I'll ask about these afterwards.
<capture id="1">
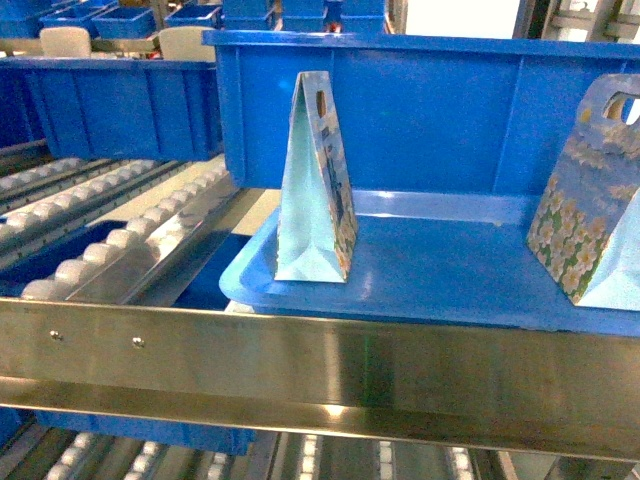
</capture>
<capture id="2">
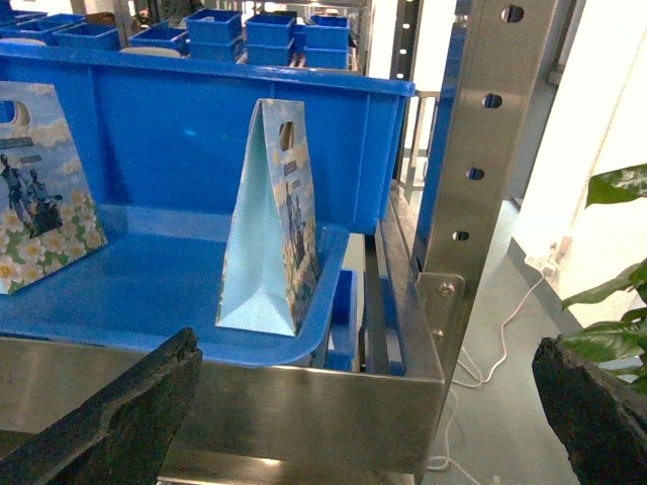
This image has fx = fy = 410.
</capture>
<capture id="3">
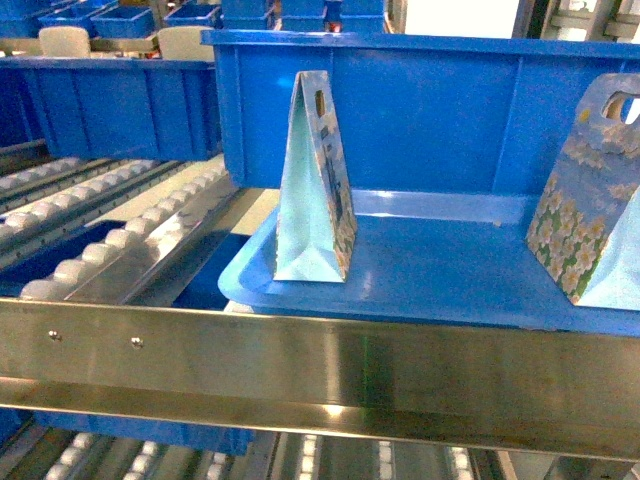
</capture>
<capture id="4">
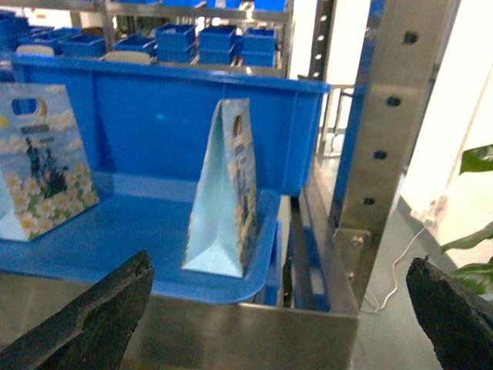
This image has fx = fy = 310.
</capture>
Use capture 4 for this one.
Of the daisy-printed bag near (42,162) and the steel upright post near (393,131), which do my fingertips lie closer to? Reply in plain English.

Between the steel upright post near (393,131) and the daisy-printed bag near (42,162), the end-of-arm tool is nearest to the steel upright post.

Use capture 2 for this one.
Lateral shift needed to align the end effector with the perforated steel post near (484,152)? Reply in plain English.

The left/right displacement of the perforated steel post near (484,152) relative to the tool tip is 93 mm to the right.

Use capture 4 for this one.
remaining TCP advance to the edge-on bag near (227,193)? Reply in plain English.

Along the gripper's pointing direction, the edge-on bag near (227,193) lies ahead of the fingertips by 157 mm.

